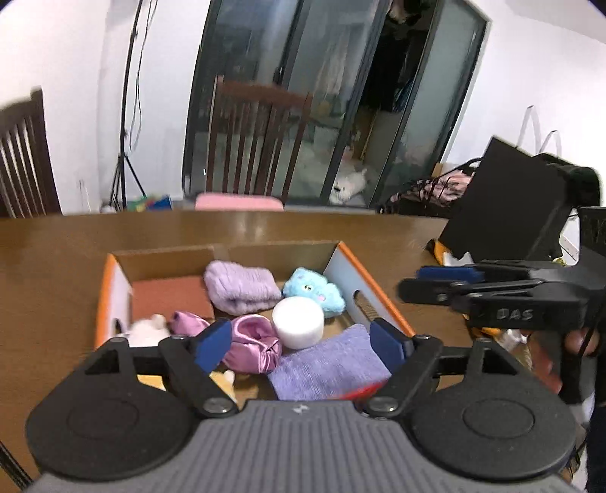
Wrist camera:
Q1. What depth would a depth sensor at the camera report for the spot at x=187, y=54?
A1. 4.1 ft

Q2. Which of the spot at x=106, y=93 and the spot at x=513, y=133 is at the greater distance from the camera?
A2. the spot at x=513, y=133

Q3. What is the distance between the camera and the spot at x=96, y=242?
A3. 1.3 ft

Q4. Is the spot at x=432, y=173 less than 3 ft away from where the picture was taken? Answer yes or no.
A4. no

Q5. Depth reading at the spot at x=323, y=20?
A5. 4.8 ft

